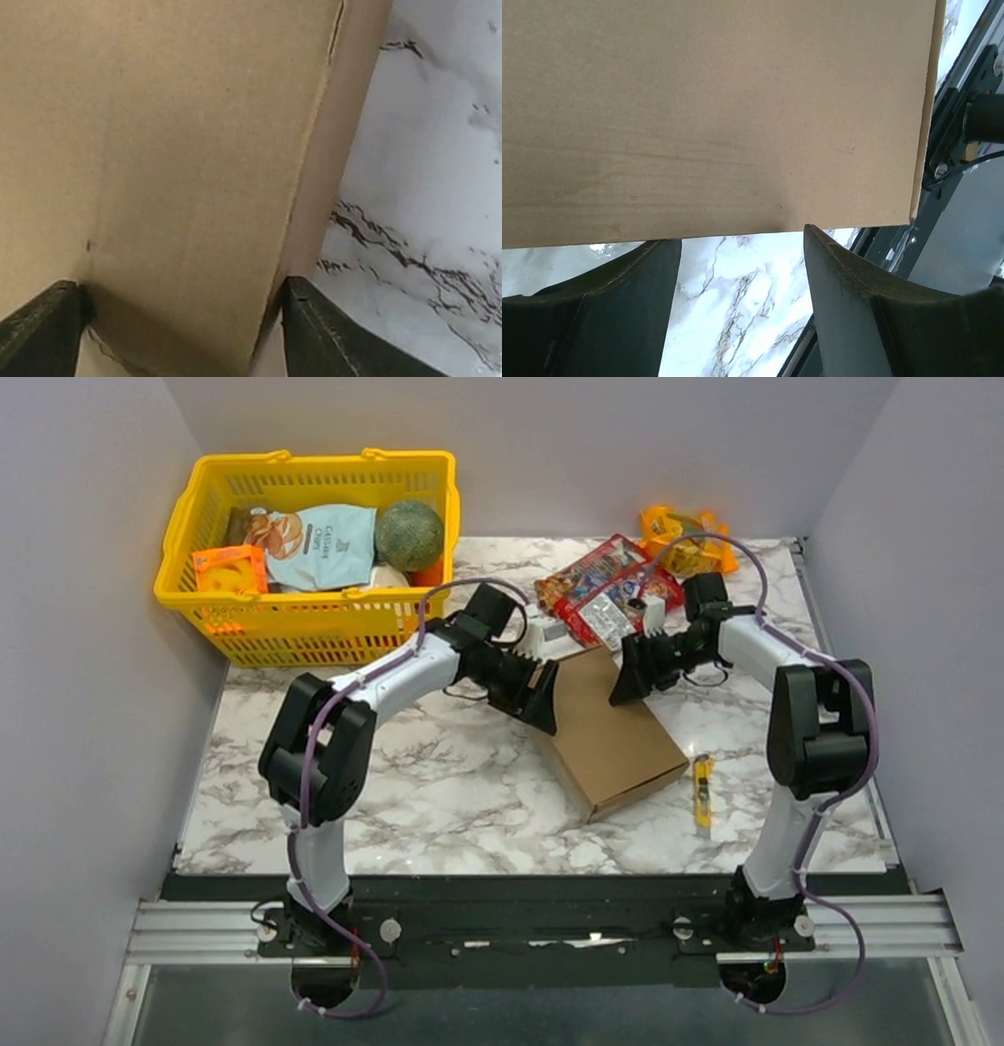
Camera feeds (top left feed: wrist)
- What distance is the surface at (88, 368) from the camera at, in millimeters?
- 150 millimeters
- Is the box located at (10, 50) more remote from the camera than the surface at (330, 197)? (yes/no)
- no
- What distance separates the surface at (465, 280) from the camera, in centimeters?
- 16.8 centimeters
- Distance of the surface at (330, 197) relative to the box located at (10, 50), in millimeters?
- 88 millimeters
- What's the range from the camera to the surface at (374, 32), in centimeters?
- 14.9 centimeters
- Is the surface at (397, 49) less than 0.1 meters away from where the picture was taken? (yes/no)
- no
